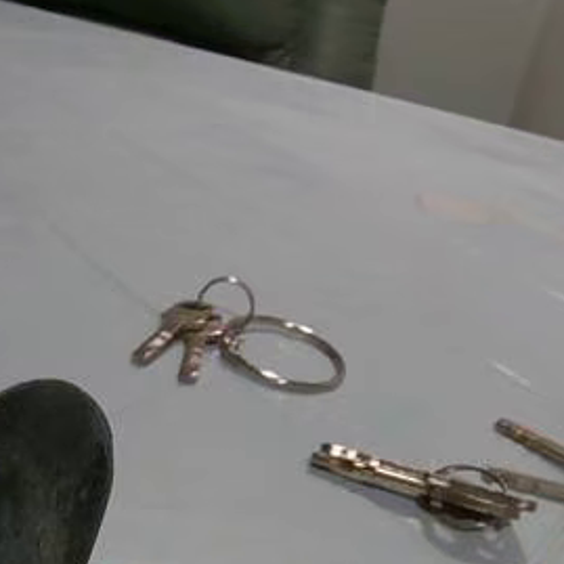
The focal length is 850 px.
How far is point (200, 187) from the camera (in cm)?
42.9
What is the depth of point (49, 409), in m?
0.092
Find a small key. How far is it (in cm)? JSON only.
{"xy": [449, 495], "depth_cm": 22.3}
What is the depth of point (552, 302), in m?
0.412
